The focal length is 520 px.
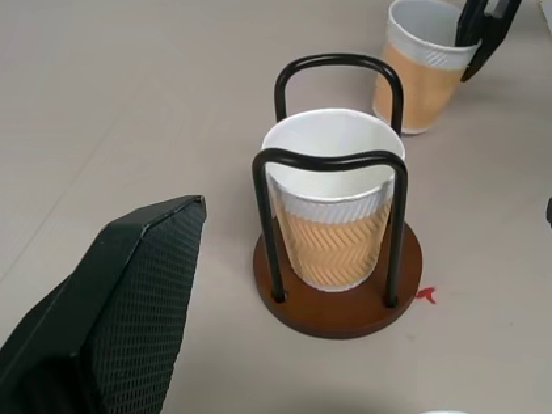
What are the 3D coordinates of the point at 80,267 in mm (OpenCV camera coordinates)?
(-26, 8, 73)

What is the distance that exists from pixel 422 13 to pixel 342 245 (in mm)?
222

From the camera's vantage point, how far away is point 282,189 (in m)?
0.253

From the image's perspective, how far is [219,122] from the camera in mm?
450

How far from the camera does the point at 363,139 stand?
28.1cm

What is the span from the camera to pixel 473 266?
12.88 inches

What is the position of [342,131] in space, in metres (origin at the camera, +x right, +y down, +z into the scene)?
(0.037, -0.042, 0.285)

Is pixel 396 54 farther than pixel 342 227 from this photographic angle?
Yes

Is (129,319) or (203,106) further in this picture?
(203,106)

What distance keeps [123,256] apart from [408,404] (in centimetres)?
24.3

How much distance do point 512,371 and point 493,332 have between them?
0.025m

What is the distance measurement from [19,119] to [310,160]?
362 mm

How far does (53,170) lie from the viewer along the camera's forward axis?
429 millimetres

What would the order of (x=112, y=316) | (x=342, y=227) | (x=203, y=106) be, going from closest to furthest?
(x=112, y=316)
(x=342, y=227)
(x=203, y=106)

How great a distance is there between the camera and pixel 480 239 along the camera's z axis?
341 millimetres

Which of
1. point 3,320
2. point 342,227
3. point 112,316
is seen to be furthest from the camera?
point 3,320

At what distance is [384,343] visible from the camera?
0.982 feet

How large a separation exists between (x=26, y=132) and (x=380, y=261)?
333 mm

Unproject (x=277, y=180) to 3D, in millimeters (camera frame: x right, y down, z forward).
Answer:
(1, -13, 254)

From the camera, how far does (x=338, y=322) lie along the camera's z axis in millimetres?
301

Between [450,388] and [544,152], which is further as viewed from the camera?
[544,152]

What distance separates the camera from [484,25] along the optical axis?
1.117 ft

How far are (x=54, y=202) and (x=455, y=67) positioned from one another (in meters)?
0.313
